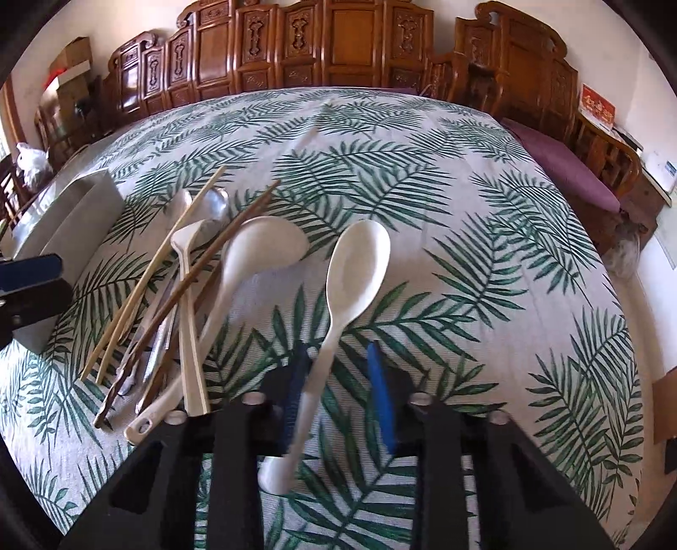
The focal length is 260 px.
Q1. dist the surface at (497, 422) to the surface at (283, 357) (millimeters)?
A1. 102 mm

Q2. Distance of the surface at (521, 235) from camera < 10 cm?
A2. no

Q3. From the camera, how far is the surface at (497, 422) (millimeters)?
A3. 62 mm

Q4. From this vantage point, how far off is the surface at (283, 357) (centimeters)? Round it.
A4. 13 cm

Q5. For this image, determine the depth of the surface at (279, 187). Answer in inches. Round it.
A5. 8 in

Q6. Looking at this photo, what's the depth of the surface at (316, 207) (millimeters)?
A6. 196 mm

